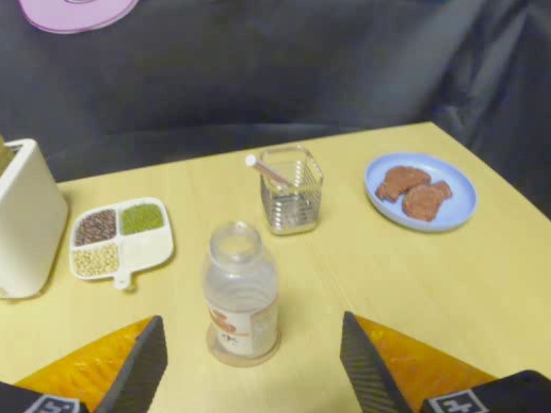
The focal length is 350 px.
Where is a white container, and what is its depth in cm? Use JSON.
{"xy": [241, 271], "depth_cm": 24.8}
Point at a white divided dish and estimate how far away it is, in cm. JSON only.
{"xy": [109, 259], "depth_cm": 44.1}
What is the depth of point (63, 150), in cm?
70.7
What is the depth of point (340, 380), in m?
0.310
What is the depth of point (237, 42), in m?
0.659
